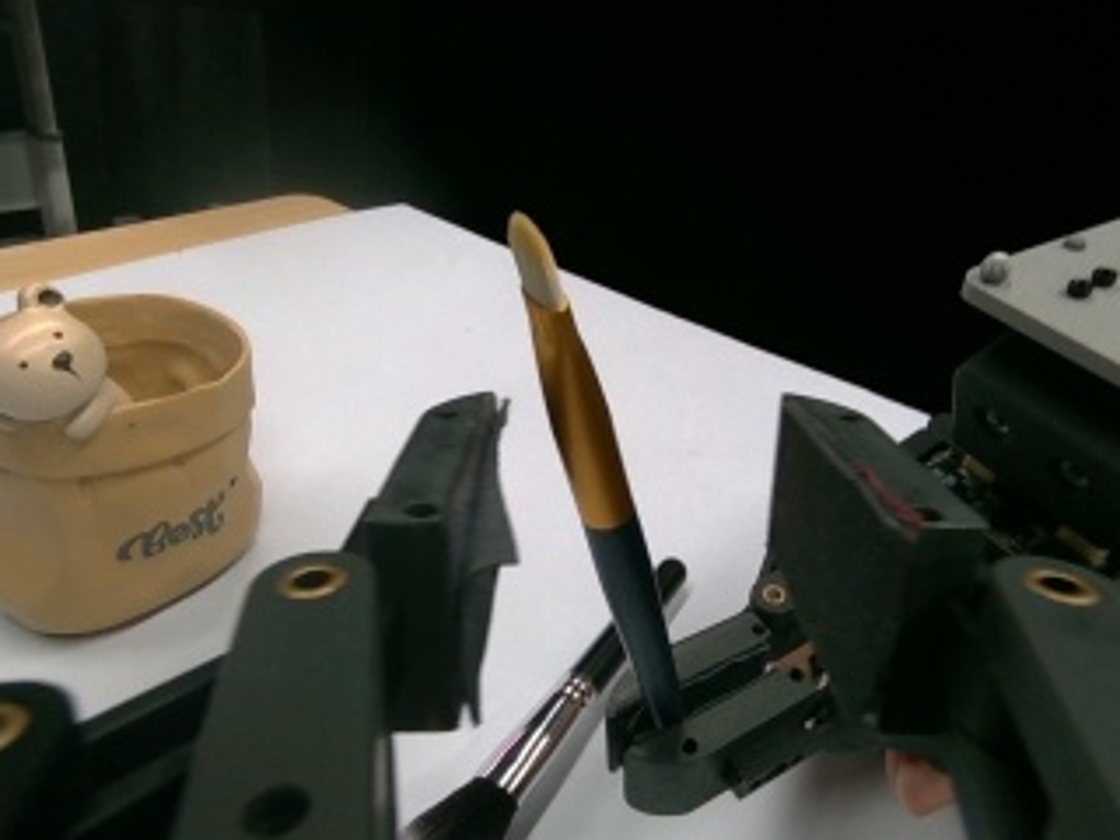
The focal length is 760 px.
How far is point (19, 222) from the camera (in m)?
1.472
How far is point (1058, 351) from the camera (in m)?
0.141
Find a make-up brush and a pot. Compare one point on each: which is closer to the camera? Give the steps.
Make-up brush: pixel (575, 404), depth ≈ 8.9 cm
Pot: pixel (110, 474), depth ≈ 20.0 cm
Compare the depths: 8.9 < 20.0
Closer to the camera: make-up brush
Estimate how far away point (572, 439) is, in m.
0.091
